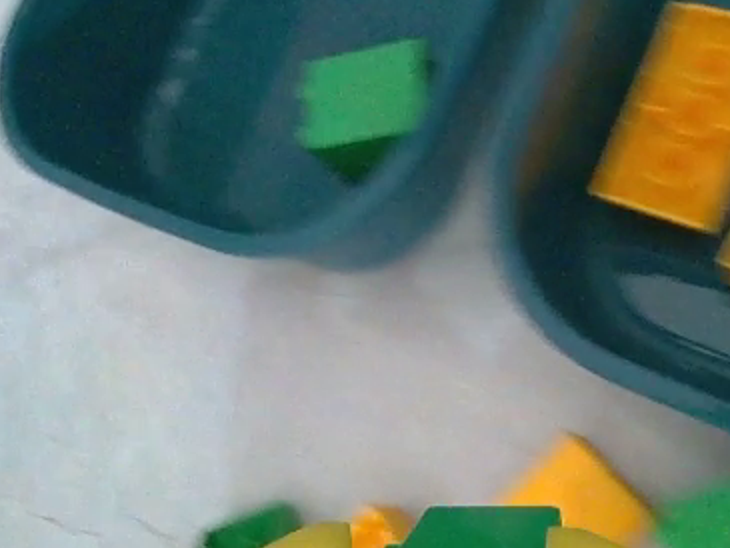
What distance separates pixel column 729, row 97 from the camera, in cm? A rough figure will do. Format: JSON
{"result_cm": 21}
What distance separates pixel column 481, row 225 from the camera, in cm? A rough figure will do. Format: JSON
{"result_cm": 26}
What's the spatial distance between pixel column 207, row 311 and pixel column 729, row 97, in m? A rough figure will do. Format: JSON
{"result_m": 0.19}
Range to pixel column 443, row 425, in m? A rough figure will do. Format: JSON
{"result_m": 0.25}
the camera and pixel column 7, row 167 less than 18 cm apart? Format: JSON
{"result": false}
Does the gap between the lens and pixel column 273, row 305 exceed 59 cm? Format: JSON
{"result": false}
